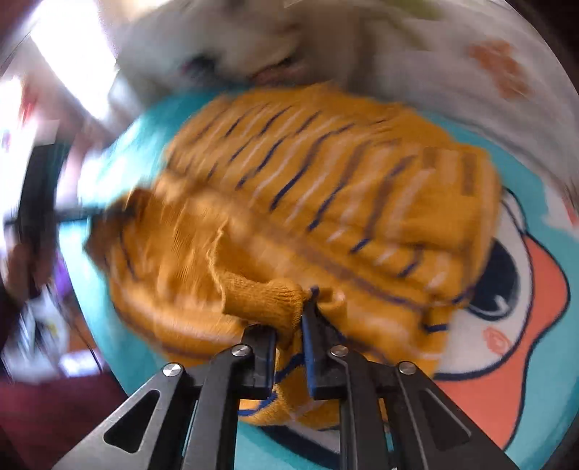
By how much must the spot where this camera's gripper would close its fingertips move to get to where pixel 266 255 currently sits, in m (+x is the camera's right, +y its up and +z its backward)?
(-0.016, 0.030, -0.038)

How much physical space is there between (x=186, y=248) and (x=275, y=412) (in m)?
0.152

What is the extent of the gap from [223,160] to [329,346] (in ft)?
0.686

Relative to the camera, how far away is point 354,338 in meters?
0.127

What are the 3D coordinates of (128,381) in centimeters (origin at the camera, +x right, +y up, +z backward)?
(-15.0, -12.7, -14.2)

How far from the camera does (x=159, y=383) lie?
0.053 m

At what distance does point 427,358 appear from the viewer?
0.376 feet

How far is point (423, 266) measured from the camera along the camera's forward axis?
132 millimetres

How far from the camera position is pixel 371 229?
0.150 meters

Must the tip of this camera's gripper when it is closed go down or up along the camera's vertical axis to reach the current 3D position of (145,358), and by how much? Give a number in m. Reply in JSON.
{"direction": "down", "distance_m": 0.064}

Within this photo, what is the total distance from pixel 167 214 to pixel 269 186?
0.113 meters

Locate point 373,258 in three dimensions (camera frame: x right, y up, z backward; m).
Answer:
(0.059, -0.007, -0.145)

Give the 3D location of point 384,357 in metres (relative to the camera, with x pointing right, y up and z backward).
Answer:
(0.061, -0.069, -0.118)

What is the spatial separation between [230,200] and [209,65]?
263 mm

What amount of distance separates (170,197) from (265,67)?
8.78 inches

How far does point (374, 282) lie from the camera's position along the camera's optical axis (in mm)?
142

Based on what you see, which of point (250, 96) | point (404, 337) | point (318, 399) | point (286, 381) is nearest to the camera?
point (318, 399)

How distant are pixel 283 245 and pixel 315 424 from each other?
12.6 cm

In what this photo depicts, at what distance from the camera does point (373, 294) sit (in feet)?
0.456

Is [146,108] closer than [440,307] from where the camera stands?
No

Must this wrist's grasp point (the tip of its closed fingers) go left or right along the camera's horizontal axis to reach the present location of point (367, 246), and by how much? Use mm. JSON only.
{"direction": "right", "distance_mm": 55}

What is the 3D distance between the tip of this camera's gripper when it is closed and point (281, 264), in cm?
4.1

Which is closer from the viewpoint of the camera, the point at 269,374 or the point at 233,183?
the point at 269,374

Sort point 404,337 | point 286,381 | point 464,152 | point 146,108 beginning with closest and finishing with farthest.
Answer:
point 286,381
point 404,337
point 464,152
point 146,108

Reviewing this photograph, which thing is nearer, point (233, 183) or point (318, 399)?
point (318, 399)

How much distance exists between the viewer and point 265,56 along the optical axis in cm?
21.1

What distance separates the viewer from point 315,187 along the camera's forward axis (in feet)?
0.564
